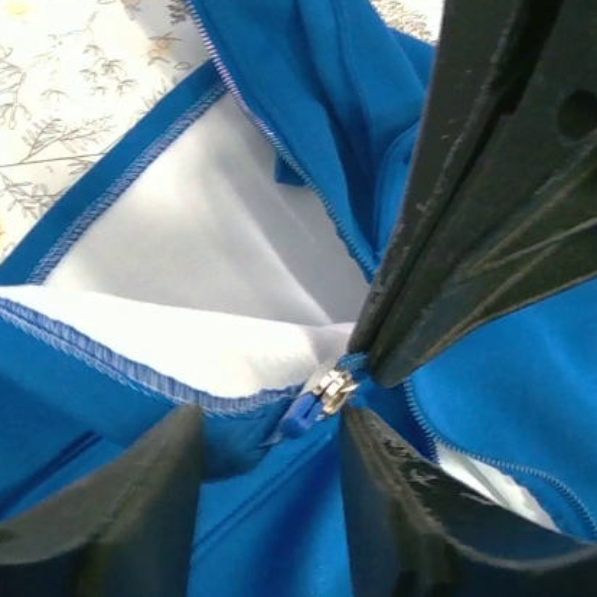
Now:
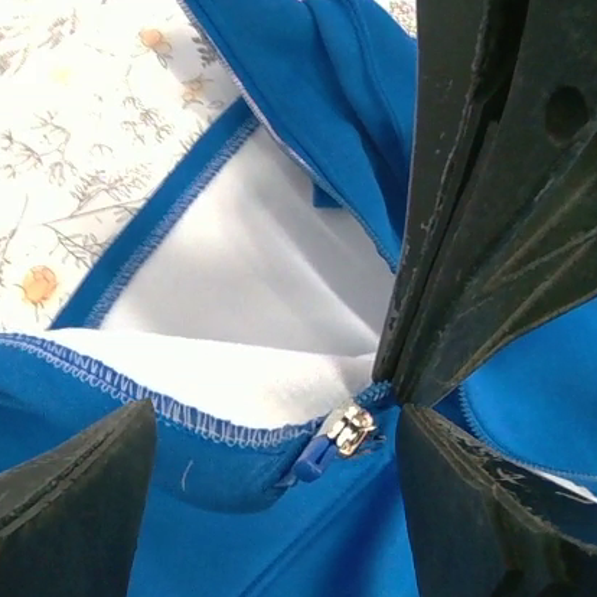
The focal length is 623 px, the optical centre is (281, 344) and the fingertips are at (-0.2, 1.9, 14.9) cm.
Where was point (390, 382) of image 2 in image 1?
[366, 354]
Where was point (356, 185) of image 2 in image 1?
[321, 164]
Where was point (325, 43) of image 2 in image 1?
[302, 17]
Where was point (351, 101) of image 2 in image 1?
[322, 80]
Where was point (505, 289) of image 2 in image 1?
[484, 276]
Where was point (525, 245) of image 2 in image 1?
[509, 236]
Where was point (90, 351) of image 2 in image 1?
[57, 314]
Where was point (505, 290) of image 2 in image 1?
[483, 277]
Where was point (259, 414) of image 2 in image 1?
[236, 381]
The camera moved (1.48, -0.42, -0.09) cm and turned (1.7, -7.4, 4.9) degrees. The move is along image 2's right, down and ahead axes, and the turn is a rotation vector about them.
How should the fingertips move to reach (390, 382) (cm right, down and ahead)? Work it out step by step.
Match in image 1: (366, 354)
Lens distortion: small
Corrected for the turn = (366, 354) rotated by (-1.7, 7.4, -4.9) degrees = (451, 362)
Disparity in x = 451 - 390 = 61 px
Pixels from centre = 451 - 281 = 170 px
Depth = (focal length * move right - pixels from centre * move ahead) / disparity = (623 * 1.48 - 170 * (-0.09)) / 61 = (922.04 - (-15.3)) / 61 = 937.34 / 61 = 15.4 cm
Right of the camera = (x - centre x) * depth / focal length = (390 - 281) * 15.4 / 623 = 2.7 cm
Down from the camera = (y - centre y) * depth / focal length = (382 - 344) * 15.4 / 623 = 0.9 cm
From the fingertips = (right, down, depth) - fingertips = (2.7, 0.9, 15.4) - (-0.2, 1.9, 14.9) = (2.9, -1.0, 0.5) cm
Is that point where the fingertips would close? maybe
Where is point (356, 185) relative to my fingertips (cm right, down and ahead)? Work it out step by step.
Match in image 1: (321, 164)
Lens distortion: small
Corrected for the turn = (321, 164) rotated by (-1.7, 7.4, -4.9) degrees = (387, 175)
Disparity in x = 387 - 356 = 31 px
Pixels from centre = 387 - 281 = 106 px
Depth = (focal length * move right - pixels from centre * move ahead) / disparity = (623 * 1.48 - 106 * (-0.09)) / 31 = (922.04 - (-9.54)) / 31 = 931.58 / 31 = 30.1 cm
Right of the camera = (x - centre x) * depth / focal length = (356 - 281) * 30.1 / 623 = 3.6 cm
Down from the camera = (y - centre y) * depth / focal length = (185 - 344) * 30.1 / 623 = -7.7 cm
From the fingertips = (right, down, depth) - fingertips = (3.6, -7.7, 30.1) - (-0.2, 1.9, 14.9) = (3.8, -9.6, 15.2) cm
Is that point where the fingertips would close? no
